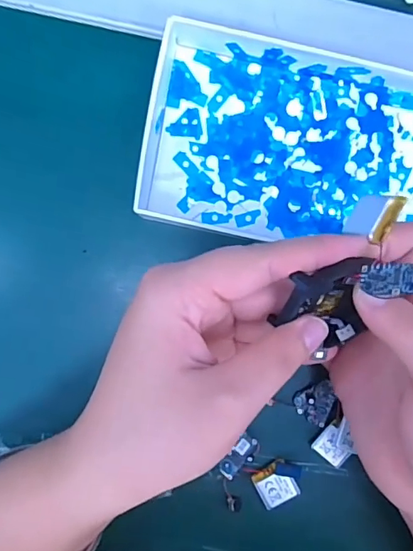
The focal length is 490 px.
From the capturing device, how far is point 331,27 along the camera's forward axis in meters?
0.280

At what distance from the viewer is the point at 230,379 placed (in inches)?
6.73

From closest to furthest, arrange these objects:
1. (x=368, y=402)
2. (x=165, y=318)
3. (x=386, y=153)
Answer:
(x=165, y=318)
(x=368, y=402)
(x=386, y=153)

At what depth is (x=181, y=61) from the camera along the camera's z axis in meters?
0.279

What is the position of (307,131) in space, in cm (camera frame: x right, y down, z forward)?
(5.7, -7.9, 27.5)

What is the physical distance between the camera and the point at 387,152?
10.70 inches

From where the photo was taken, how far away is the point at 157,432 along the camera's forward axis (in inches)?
6.84

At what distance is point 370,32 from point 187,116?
113mm

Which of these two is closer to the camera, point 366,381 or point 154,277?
point 154,277

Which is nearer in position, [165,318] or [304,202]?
[165,318]

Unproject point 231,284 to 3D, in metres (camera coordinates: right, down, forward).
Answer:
(0.010, 0.004, 0.183)

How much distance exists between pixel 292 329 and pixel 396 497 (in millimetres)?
98

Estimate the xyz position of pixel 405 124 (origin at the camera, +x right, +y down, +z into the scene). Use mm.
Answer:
(111, -83, 270)

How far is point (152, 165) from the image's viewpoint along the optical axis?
27.9cm

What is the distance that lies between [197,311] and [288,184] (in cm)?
12.4

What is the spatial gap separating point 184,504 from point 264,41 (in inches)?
10.11

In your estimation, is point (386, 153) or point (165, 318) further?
point (386, 153)

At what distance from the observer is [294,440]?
27.6 cm

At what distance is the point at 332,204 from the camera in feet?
0.896

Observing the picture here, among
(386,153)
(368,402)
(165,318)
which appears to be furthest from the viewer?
(386,153)

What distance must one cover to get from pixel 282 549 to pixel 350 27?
0.304 m

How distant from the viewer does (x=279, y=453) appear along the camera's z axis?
277mm

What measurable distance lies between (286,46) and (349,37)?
0.149 ft
